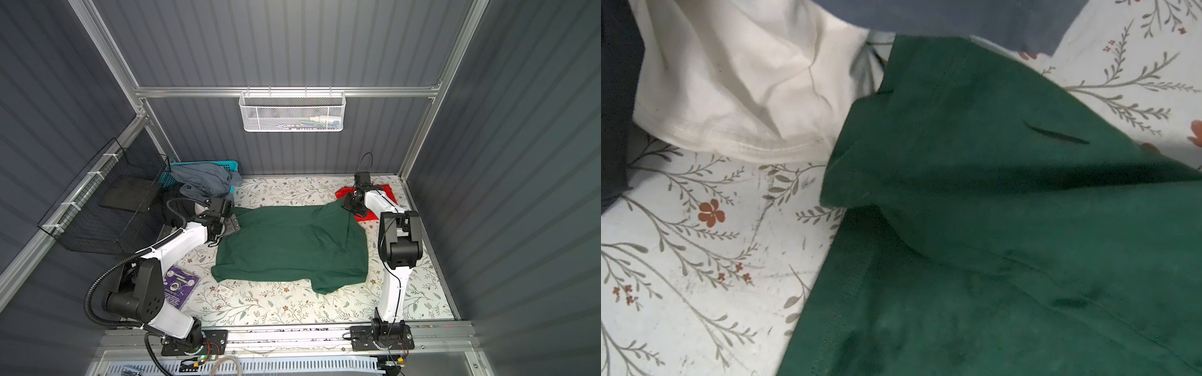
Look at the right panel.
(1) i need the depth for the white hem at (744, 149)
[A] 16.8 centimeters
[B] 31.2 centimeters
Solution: A
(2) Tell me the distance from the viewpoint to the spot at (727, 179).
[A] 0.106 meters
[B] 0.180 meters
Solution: B
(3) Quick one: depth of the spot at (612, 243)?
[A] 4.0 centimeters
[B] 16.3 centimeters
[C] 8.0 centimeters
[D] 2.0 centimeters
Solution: B
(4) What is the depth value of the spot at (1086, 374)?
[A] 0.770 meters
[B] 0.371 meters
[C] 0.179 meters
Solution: C
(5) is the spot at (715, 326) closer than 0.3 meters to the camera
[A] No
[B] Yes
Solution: B
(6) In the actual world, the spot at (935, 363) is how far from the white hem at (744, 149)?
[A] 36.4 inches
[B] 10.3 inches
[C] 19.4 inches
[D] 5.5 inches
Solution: D
